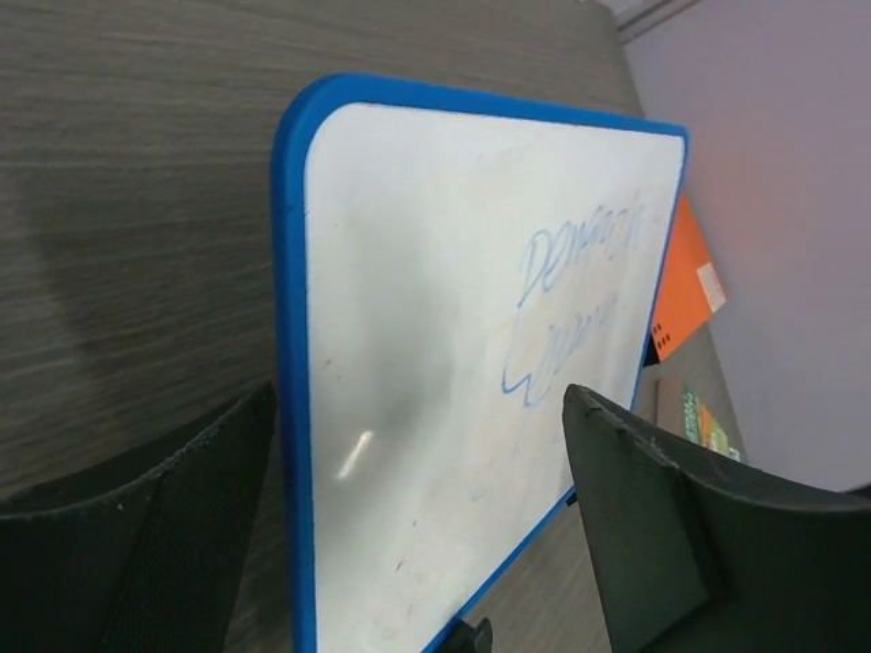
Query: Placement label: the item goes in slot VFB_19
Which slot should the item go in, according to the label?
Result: The item should go in slot VFB_19.
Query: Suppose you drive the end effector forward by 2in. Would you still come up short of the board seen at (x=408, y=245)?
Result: nope
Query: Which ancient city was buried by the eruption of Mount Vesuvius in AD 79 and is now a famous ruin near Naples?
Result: Pompeii
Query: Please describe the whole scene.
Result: A white board with a blue rim and some handwriting stands between two dark gripper fingers, over a brownish wood-look surface. Behind it there is an orange item and some other small things near a pale wall.
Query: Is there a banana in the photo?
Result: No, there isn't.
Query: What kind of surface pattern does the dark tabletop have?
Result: It has a streaky wood-grain pattern.
